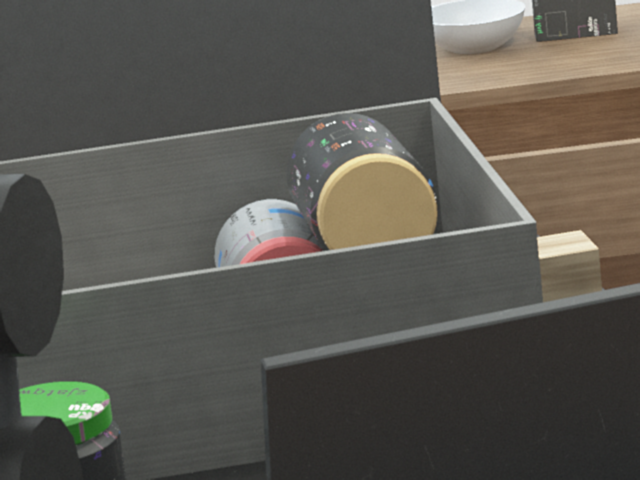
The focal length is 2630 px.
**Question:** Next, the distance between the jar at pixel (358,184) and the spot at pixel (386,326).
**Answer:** 0.12m

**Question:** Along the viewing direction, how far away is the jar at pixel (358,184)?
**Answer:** 1.61m

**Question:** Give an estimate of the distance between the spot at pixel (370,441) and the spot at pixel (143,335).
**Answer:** 0.35m

